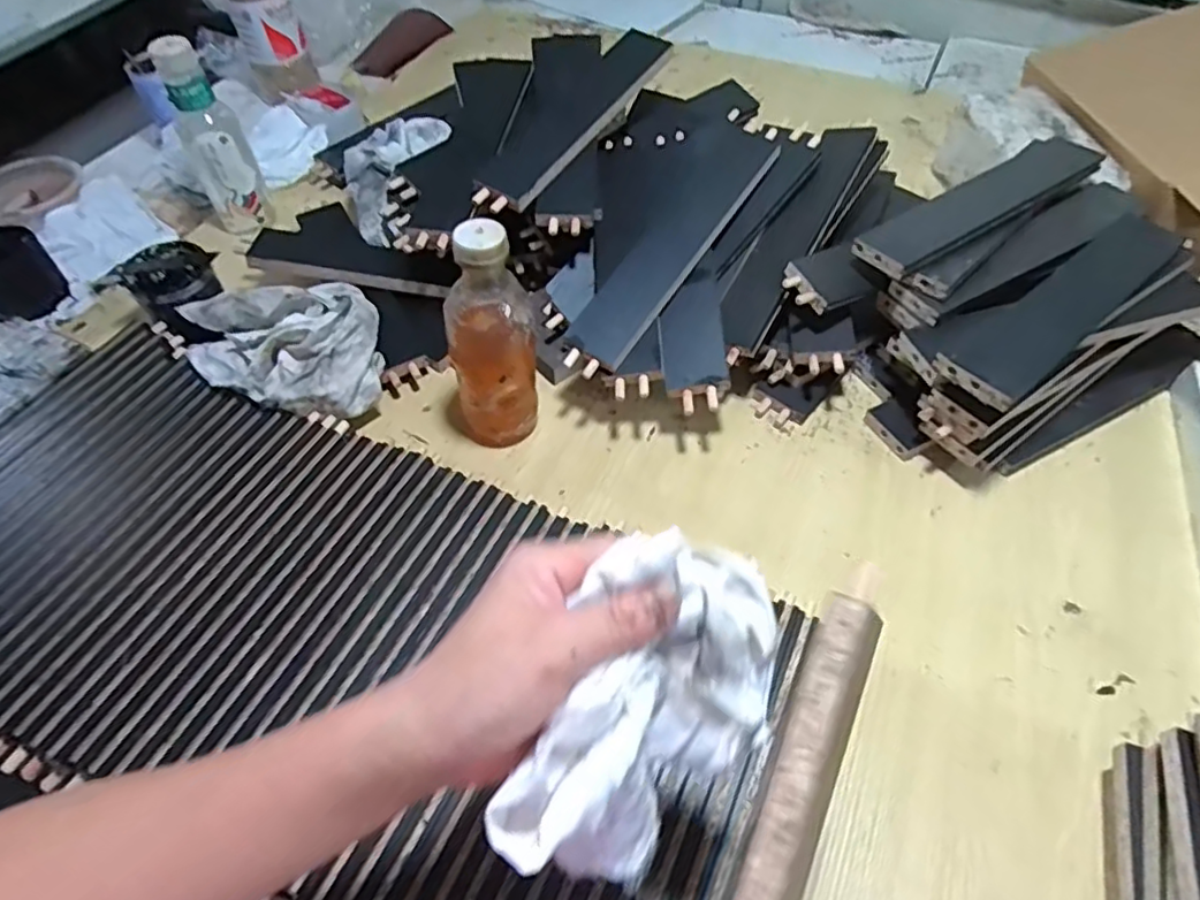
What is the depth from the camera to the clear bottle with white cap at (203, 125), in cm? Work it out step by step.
Edge pixels: (162, 36), (254, 237)
Physical span across the line of sight ≈ 24.4 cm
Apparent span = √((254 - 162)² + (237 - 36)²) = 221 px
Focal length ≈ 710 px
Distance from the camera = focal length · physical span / apparent span = 710 · 24.4 / 221 = 78.4 cm
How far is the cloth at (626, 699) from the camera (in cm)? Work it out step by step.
Edge pixels: (673, 526), (535, 874)
Physical span across the line of sight ≈ 15.4 cm
Apparent span = √((673 - 535)² + (874 - 526)²) = 374 px
Distance from the camera = focal length · physical span / apparent span = 710 · 15.4 / 374 = 29.2 cm
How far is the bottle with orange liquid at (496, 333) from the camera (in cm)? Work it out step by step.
Edge pixels: (478, 218), (503, 448)
Physical span across the line of sight ≈ 19.1 cm
Apparent span = √((503 - 478)² + (448 - 218)²) = 231 px
Distance from the camera = focal length · physical span / apparent span = 710 · 19.1 / 231 = 58.7 cm
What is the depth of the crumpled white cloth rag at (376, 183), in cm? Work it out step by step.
Edge pixels: (434, 117), (367, 243)
Physical span across the line of sight ≈ 16.4 cm
Apparent span = √((434 - 367)² + (243 - 117)²) = 143 px
Distance from the camera = focal length · physical span / apparent span = 710 · 16.4 / 143 = 81.4 cm
